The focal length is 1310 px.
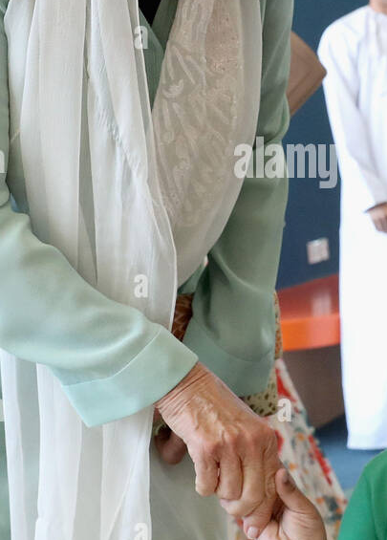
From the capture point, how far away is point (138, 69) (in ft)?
4.31

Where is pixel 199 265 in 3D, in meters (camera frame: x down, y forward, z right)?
(-0.01, 1.42, 0.01)

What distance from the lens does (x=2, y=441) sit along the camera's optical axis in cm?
136

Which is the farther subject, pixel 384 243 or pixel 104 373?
pixel 384 243

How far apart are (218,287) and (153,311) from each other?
158 mm

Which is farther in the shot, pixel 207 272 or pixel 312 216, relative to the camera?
pixel 312 216

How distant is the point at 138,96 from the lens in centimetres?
130

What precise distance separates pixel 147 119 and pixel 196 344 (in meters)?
0.27

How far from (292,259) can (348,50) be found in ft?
3.13

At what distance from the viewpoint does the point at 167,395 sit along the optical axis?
121 cm

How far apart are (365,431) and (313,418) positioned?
55 centimetres

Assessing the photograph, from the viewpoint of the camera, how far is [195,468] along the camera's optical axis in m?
1.30

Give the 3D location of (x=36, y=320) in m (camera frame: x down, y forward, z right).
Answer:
(0.05, 1.23, -0.14)

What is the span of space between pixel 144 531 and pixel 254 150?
456 millimetres

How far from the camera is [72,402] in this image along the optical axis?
1.29 m

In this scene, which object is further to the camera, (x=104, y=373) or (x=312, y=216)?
(x=312, y=216)

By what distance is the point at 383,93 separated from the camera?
192 inches

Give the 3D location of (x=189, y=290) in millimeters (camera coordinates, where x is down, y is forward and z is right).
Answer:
(22, 1468, -4)

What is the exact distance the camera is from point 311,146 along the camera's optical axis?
5.72 m

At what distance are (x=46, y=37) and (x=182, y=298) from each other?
35cm

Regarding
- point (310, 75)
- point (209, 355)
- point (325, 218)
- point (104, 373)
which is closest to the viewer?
point (104, 373)

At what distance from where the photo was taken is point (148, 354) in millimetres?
1207

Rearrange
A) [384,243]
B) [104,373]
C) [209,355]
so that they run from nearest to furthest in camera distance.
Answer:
[104,373]
[209,355]
[384,243]
